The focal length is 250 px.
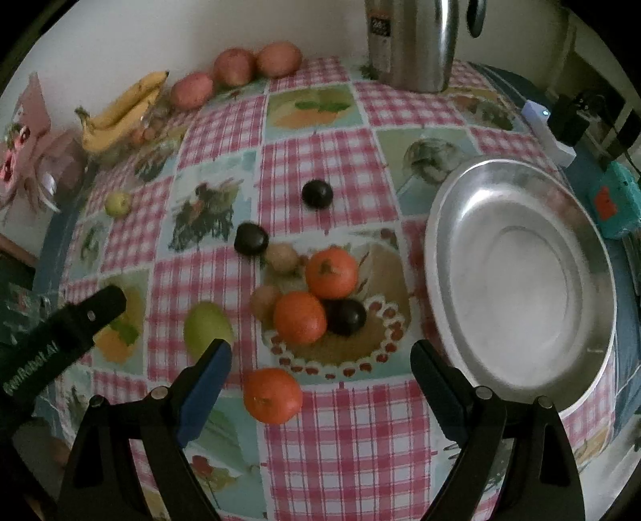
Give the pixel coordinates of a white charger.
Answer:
(547, 128)

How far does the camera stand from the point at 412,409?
0.480ft

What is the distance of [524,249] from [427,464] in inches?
7.85

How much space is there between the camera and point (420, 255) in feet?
0.594

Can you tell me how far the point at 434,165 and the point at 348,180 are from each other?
89 millimetres

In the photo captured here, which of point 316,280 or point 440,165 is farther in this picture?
point 440,165

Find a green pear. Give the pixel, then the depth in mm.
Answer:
(206, 328), 156 mm

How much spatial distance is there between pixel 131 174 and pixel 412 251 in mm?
412

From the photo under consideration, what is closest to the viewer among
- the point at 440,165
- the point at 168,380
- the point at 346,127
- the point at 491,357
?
the point at 491,357

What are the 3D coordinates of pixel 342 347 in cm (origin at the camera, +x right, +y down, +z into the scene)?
(1.6, 5.1, 16.9)

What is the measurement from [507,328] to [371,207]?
0.154 m

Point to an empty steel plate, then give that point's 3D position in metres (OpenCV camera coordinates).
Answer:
[516,280], at (0.169, 0.004, 0.161)

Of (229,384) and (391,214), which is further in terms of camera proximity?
(391,214)

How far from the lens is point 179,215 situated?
23.4cm

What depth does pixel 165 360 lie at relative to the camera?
184 millimetres

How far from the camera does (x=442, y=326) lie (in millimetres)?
132

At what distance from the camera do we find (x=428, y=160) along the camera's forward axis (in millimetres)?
208

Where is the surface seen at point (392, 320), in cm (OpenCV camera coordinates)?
(5.3, 3.2, 17.0)

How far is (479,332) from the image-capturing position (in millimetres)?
154

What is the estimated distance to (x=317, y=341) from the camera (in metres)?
0.173
